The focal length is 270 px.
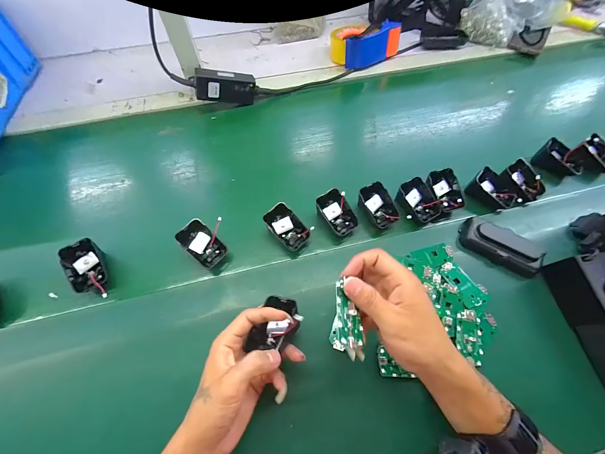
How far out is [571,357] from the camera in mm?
336

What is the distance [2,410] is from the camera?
521mm

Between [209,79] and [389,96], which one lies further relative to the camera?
[389,96]

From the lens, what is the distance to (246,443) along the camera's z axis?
0.29 m

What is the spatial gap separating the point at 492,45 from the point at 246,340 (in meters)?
0.89

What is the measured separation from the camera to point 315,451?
0.29m

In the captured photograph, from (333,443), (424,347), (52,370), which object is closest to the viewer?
(424,347)

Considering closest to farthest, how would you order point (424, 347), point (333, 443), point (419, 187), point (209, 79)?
point (424, 347), point (333, 443), point (419, 187), point (209, 79)

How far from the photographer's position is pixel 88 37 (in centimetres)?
80.9

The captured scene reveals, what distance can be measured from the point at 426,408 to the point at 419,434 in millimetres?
27

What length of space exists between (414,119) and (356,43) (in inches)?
8.58

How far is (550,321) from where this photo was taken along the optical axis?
13.92 inches

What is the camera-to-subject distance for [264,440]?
0.29 meters

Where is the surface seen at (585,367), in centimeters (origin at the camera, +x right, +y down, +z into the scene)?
(34.7, 17.2, 32.9)

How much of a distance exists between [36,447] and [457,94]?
137.2 cm

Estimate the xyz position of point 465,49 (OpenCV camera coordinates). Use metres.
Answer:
(0.407, -0.442, 0.670)

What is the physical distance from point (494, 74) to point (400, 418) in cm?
90.2

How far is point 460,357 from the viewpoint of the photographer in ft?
0.82

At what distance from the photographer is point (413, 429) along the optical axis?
28.8cm

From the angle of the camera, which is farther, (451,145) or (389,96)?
(389,96)

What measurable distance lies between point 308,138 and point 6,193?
0.72 meters

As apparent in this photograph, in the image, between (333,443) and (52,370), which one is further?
(52,370)

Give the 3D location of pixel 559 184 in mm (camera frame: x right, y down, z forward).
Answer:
(450, -74, 470)
